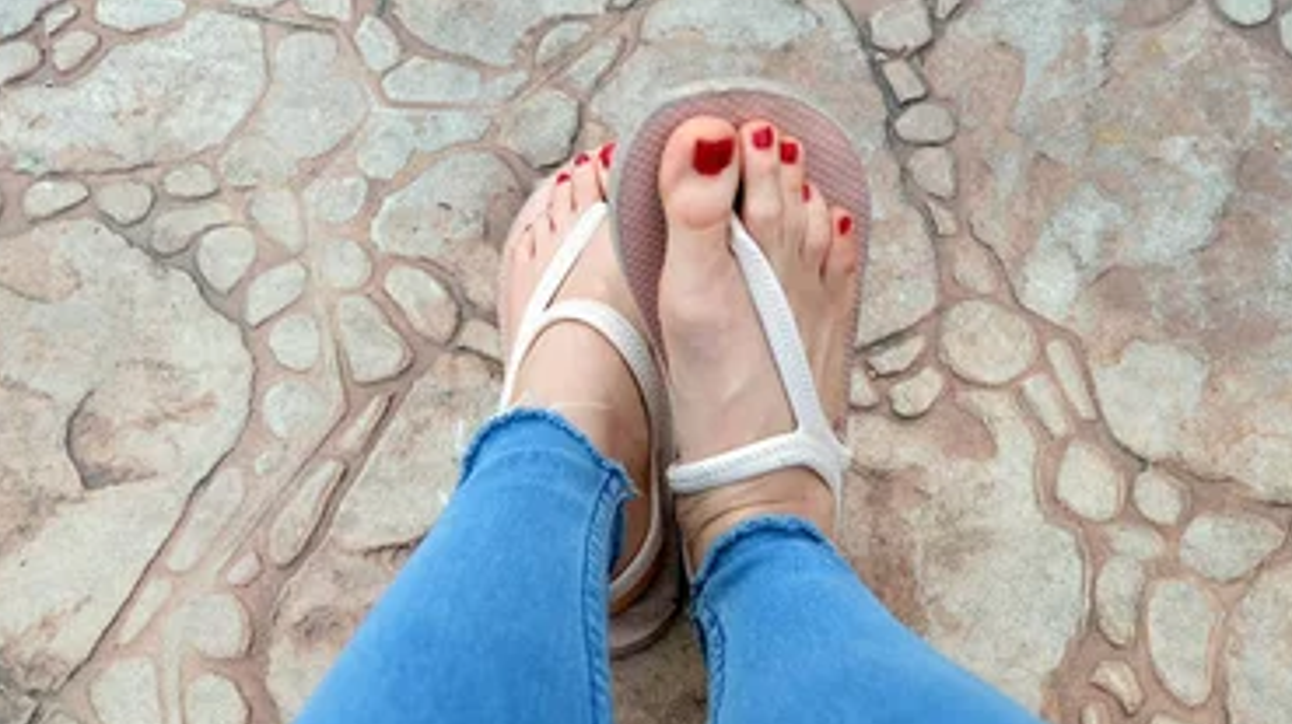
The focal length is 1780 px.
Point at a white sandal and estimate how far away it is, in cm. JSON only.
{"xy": [653, 396], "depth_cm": 82.7}
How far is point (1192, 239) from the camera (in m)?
0.902
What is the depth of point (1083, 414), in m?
0.855
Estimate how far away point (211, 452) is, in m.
0.862
